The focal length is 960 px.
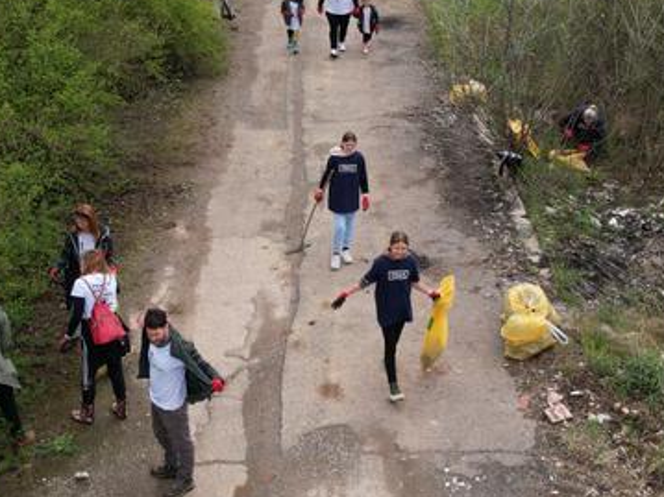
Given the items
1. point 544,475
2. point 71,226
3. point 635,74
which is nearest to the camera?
point 544,475

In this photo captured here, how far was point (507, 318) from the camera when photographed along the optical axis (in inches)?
366

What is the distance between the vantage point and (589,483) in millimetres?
7912

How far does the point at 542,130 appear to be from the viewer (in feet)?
43.9

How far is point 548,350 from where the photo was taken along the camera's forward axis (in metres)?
9.28

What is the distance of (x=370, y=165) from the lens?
13.0 metres

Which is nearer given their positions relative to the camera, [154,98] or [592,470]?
[592,470]

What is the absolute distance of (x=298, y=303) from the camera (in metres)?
10.2

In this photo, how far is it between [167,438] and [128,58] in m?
6.56

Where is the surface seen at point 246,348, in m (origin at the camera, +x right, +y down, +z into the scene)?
(-0.84, 0.96, 9.47)

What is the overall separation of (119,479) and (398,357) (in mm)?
2902

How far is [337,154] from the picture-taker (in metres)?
10.2

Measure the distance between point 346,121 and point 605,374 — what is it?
6.64m

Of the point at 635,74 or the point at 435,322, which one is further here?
the point at 635,74

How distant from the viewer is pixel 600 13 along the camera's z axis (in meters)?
14.0

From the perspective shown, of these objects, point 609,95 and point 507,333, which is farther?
point 609,95

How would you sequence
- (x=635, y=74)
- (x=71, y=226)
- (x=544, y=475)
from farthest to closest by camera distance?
(x=635, y=74), (x=71, y=226), (x=544, y=475)

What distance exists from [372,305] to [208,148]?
14.9 ft

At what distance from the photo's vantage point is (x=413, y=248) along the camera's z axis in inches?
437

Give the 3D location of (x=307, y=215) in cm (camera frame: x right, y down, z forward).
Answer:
(-31, -42, 1179)

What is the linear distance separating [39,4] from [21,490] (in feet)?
19.8

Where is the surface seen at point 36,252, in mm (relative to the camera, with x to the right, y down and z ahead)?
(-2892, 27, 9267)

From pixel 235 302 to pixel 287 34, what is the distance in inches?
322
